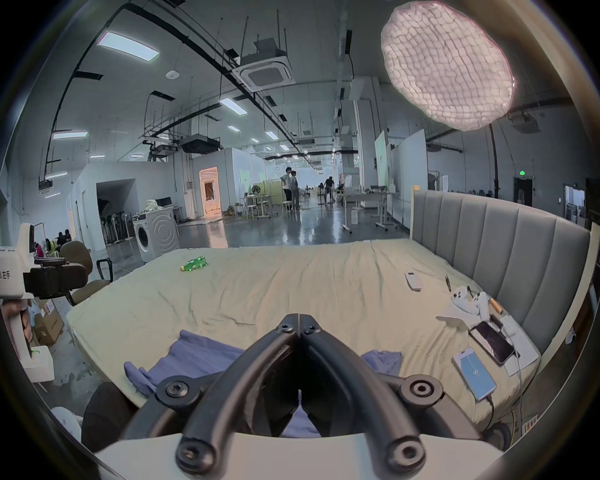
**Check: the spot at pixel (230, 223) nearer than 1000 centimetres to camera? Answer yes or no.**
yes

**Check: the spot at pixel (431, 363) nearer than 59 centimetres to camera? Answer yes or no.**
yes

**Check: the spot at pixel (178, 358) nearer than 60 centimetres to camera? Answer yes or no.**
yes

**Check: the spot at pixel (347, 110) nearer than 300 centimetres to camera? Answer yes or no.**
no

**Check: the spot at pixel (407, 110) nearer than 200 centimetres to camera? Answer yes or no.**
no

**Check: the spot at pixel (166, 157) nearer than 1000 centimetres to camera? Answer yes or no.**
yes

